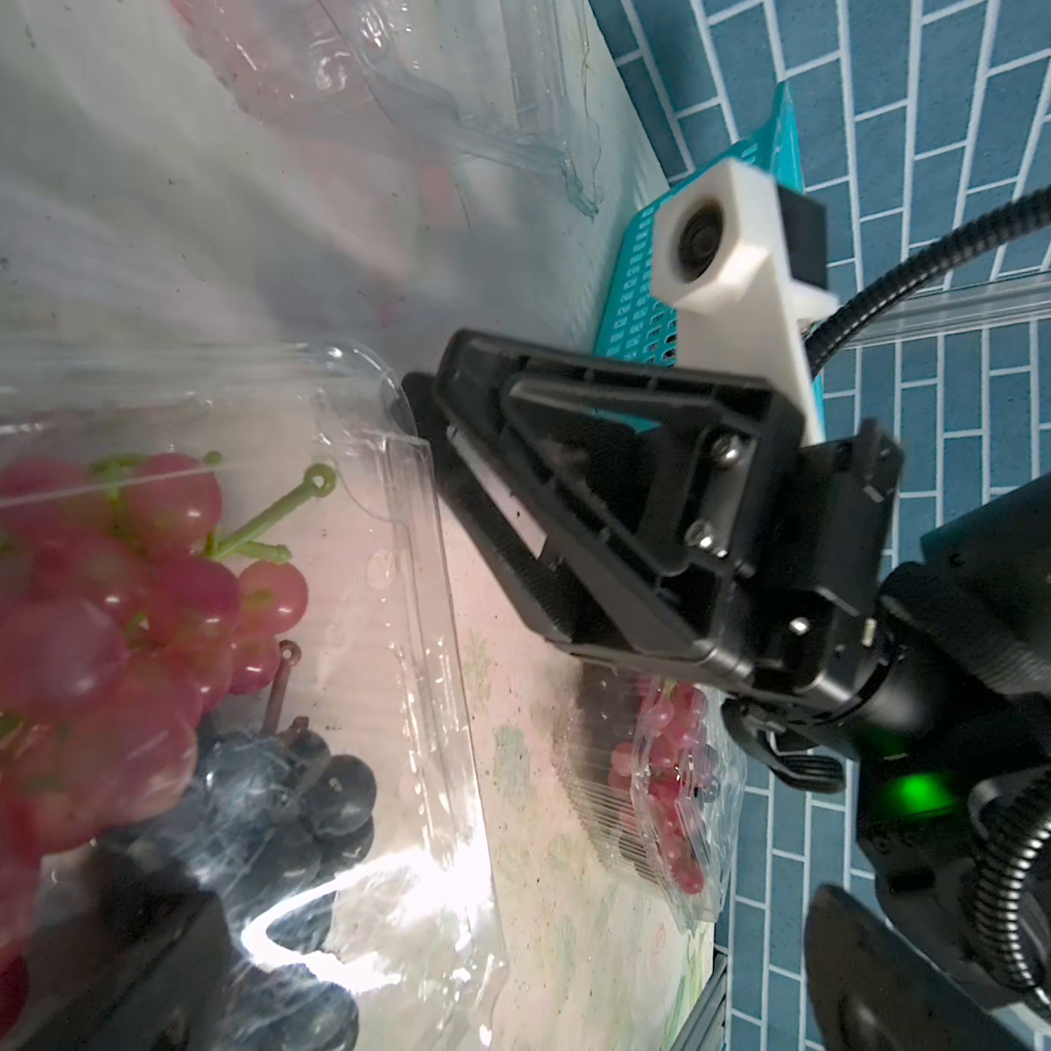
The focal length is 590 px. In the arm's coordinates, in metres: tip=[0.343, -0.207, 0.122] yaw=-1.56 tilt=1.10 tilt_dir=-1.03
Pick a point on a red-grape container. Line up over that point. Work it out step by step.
Red-grape container: at (653, 760)
Where the gripper would land: (149, 770)
Error right in the image ≈ 0.223 m
Error up in the image ≈ -0.048 m
Image right, in the arm's axes = (cos(yaw), sin(yaw)) = (cos(-1.56), sin(-1.56)) = (0.011, -1.000)
Image up, in the arm's axes = (-sin(yaw), cos(yaw)) = (1.000, 0.011)
Move = error right × image right + error up × image up = 0.223 × (0.011, -1.000) + (-0.048) × (1.000, 0.011) = (-0.046, -0.224) m
New position = tip + move = (0.343, -0.207) + (-0.046, -0.224) = (0.297, -0.431) m
Length of the move = √((-0.046)² + (-0.224)²) = 0.229 m
Already lined up (within 0.02 m)? 0.229 ≥ 0.02, so no
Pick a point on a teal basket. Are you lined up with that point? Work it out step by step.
Teal basket: at (636, 330)
Where the gripper would land: (149, 770)
Error right in the image ≈ 0.251 m
Error up in the image ≈ 0.177 m
Image right, in the arm's axes = (cos(yaw), sin(yaw)) = (cos(-1.56), sin(-1.56)) = (0.011, -1.000)
Image up, in the arm's axes = (-sin(yaw), cos(yaw)) = (1.000, 0.011)
Move = error right × image right + error up × image up = 0.251 × (0.011, -1.000) + 0.177 × (1.000, 0.011) = (0.180, -0.249) m
New position = tip + move = (0.343, -0.207) + (0.180, -0.249) = (0.523, -0.456) m
Length of the move = √(0.180² + (-0.249)²) = 0.307 m
Lined up (within 0.02 m)? 0.307 ≥ 0.02, so no
